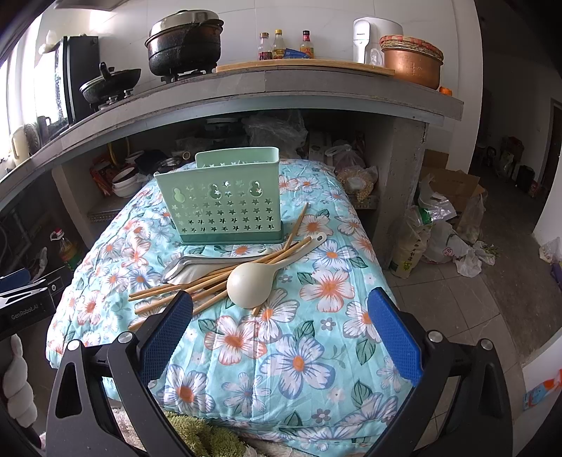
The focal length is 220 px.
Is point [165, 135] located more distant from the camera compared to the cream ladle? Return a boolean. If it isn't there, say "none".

true

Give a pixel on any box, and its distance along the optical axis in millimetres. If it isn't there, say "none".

[454, 186], 806 mm

